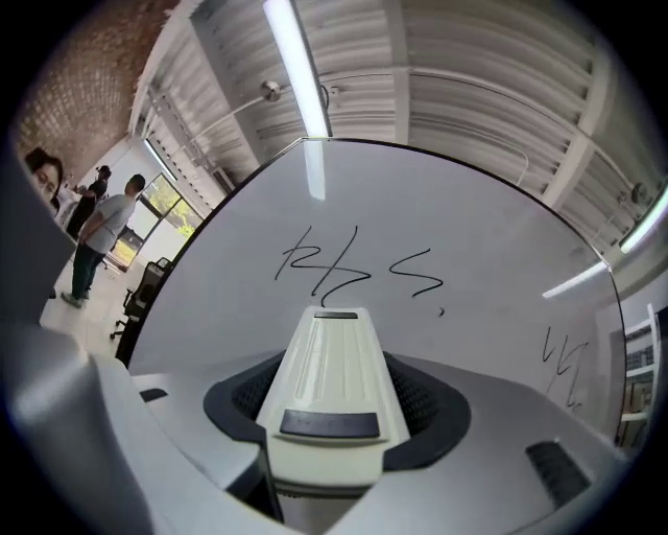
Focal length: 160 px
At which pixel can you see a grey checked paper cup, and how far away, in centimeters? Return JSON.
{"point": null, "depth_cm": null}
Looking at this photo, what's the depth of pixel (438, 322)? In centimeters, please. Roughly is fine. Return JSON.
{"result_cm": 12}
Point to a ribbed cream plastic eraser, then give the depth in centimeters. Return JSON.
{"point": [331, 361], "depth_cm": 8}
